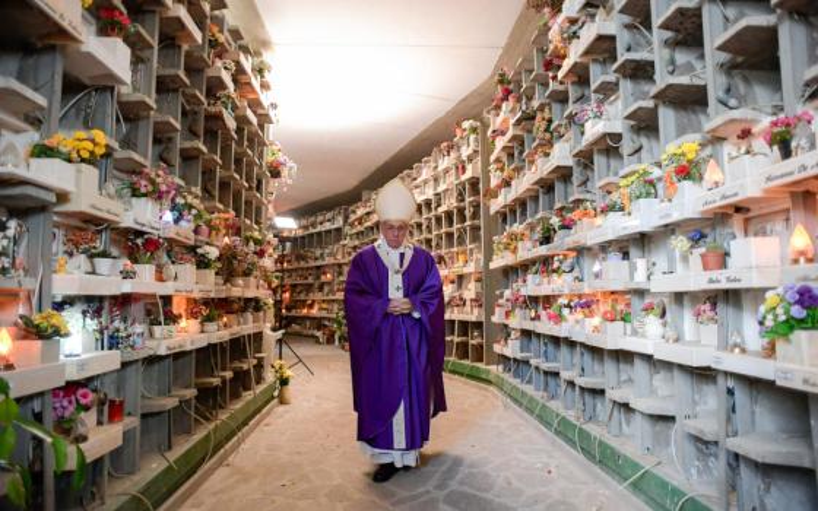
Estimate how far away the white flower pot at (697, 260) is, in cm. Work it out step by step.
Edges: (694, 248), (696, 271)
Physical size: about 11.5 cm
Apparent size = sqrt((696 - 694)^2 + (271 - 248)^2) = 23 px
Focal length: about 540 px
Distance from the camera = focal length * physical size / apparent size = 540 * 11.5 / 23 = 270.0 cm
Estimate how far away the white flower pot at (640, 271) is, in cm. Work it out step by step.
Edges: (640, 257), (640, 282)
Physical size: about 15.4 cm
Apparent size = 282 - 257 = 25 px
Distance from the camera = focal length * physical size / apparent size = 540 * 15.4 / 25 = 332.6 cm
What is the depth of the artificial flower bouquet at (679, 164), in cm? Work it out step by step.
Edges: (681, 142), (681, 182)
Physical size: about 20.4 cm
Apparent size = 182 - 142 = 40 px
Distance from the camera = focal length * physical size / apparent size = 540 * 20.4 / 40 = 275.4 cm
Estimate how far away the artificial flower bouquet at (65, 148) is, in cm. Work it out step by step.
Edges: (31, 148), (111, 148)
Physical size: about 36.0 cm
Apparent size = 111 - 31 = 80 px
Distance from the camera = focal length * physical size / apparent size = 540 * 36.0 / 80 = 243.0 cm
